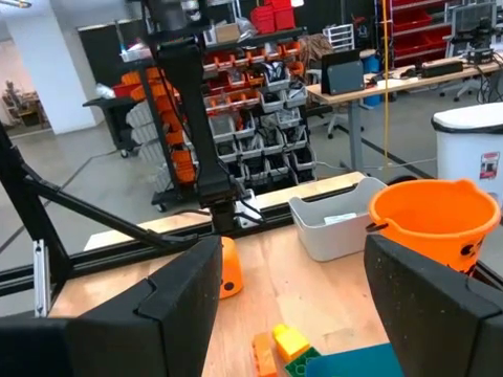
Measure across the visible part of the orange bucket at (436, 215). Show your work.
True size ≈ 16.0 cm
Edge pixels: (383, 188), (484, 235)
Apparent size = √((484 − 383)² + (235 − 188)²) = 111 px
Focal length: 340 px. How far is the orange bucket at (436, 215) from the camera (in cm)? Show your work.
Distance = focal length × true size ÷ apparent size = 340 × 16.0 ÷ 111 = 49.0 cm
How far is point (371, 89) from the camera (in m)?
2.201
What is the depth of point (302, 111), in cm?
229.6
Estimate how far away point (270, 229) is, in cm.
75.3
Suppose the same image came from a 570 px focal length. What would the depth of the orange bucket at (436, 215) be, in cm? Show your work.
Distance = focal length × true size ÷ apparent size = 570 × 16.0 ÷ 111 = 82.2 cm
